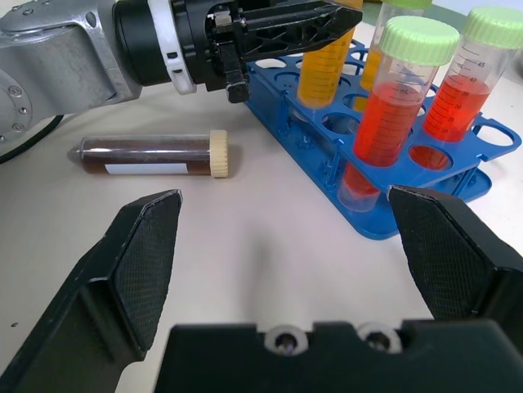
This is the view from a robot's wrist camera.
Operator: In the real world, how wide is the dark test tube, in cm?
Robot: 2.8 cm
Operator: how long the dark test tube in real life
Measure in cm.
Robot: 10.0 cm
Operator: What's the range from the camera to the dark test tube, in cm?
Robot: 21.8 cm
